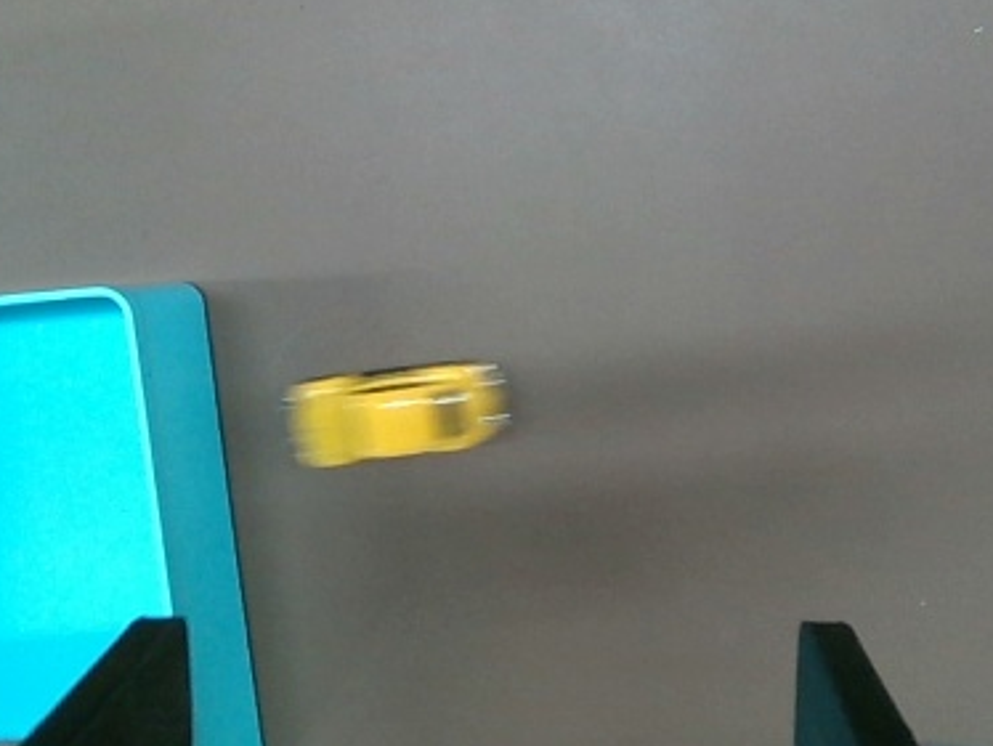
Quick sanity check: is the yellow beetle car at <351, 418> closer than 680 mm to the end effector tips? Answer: Yep.
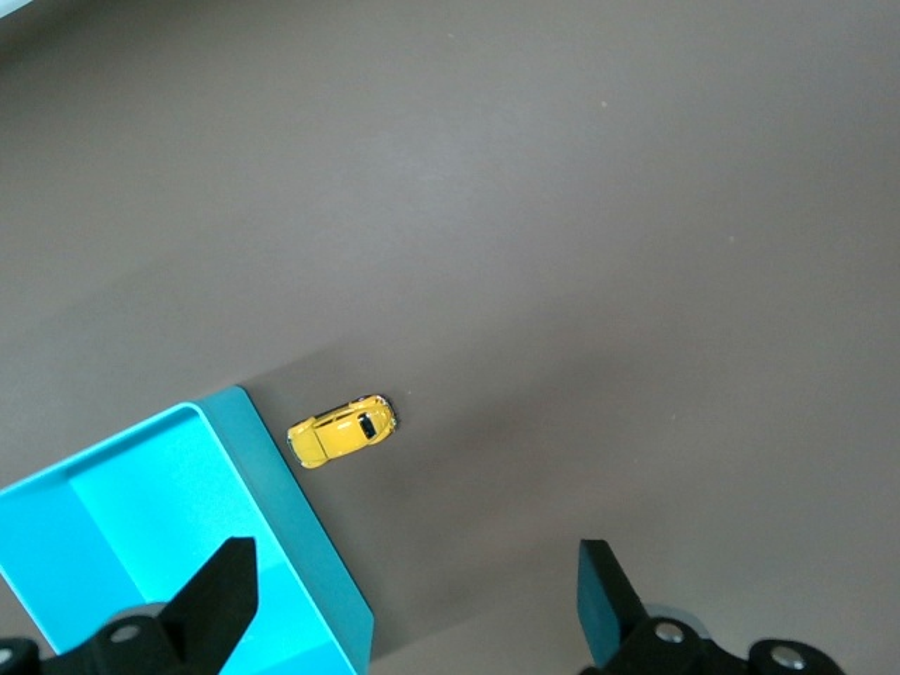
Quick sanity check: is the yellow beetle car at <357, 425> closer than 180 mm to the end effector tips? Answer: Nope.
